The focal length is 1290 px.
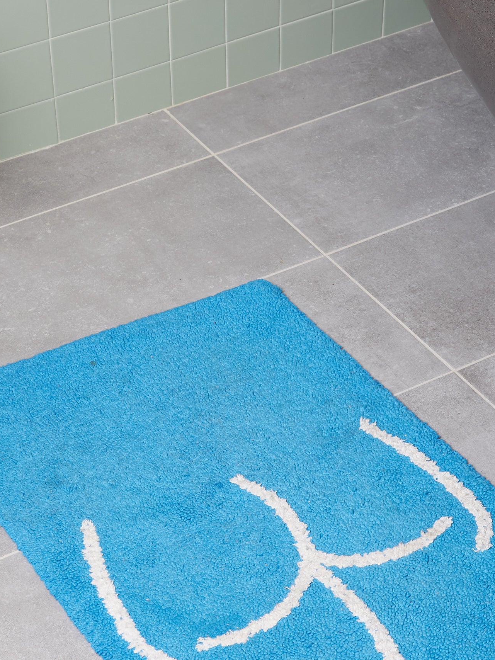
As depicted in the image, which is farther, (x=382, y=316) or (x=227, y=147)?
(x=227, y=147)

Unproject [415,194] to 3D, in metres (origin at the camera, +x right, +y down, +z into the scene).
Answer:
(0.30, -0.24, 2.30)

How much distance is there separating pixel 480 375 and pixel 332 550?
1.38 feet

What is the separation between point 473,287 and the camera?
2.11m

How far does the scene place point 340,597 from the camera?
162 cm

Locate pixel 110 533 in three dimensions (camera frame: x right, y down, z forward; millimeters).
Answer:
(-182, 271, 1702)

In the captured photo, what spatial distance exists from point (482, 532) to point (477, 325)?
440 mm

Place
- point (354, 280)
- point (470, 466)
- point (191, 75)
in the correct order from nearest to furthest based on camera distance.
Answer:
1. point (470, 466)
2. point (354, 280)
3. point (191, 75)

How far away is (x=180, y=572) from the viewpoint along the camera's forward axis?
1650 mm

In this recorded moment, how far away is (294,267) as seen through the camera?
216cm

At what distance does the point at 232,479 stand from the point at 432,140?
94 centimetres

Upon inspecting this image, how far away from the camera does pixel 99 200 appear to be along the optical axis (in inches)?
90.7

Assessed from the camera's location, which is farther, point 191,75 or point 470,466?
point 191,75

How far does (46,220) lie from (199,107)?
45 centimetres

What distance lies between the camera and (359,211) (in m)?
2.26

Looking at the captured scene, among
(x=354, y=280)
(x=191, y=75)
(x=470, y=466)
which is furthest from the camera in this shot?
(x=191, y=75)

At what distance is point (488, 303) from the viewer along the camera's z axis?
2.08 metres

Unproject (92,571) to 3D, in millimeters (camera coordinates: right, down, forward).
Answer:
(-201, 312, 1652)

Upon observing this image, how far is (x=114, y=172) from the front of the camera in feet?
7.77

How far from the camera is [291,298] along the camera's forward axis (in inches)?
82.6

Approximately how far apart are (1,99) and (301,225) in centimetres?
59

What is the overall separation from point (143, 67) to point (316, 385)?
0.84 metres
